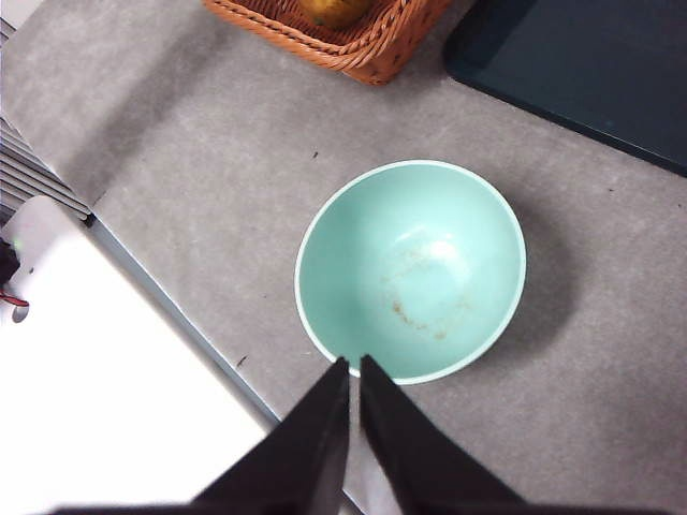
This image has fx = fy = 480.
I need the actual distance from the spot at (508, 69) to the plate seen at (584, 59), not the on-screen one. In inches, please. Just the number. 1.8
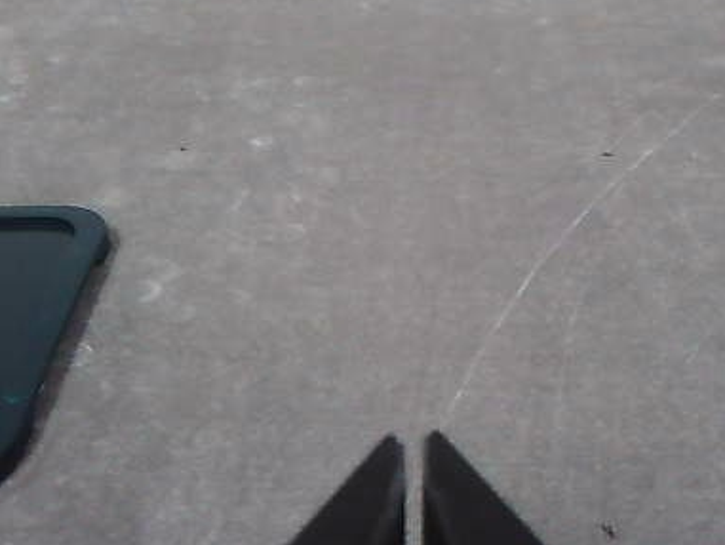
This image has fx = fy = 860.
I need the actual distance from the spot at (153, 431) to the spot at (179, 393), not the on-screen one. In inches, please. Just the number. 0.7
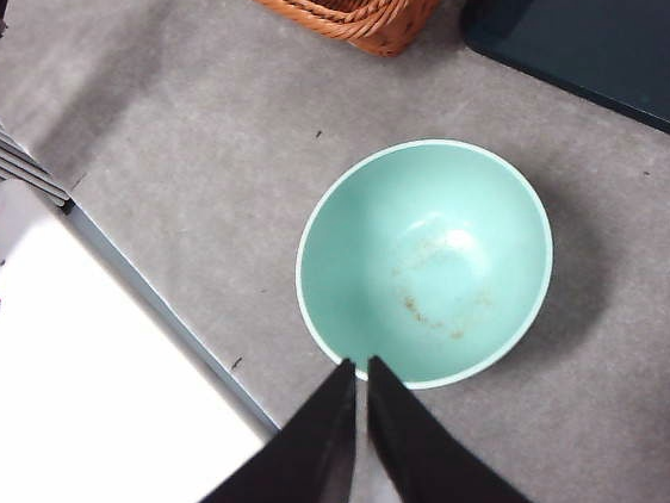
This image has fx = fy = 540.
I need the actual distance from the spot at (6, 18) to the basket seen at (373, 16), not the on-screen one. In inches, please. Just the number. 18.7
